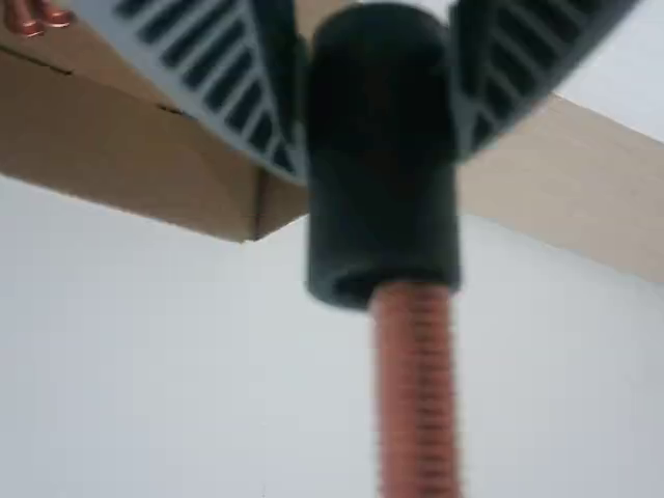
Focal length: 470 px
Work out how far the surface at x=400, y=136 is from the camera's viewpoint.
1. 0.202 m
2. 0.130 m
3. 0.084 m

3

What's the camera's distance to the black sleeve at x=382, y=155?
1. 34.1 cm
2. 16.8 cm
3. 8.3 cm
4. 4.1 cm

3

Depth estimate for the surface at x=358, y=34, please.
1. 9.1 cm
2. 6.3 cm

1

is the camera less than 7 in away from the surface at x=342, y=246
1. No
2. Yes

2

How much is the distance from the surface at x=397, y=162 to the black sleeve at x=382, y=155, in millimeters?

3 mm

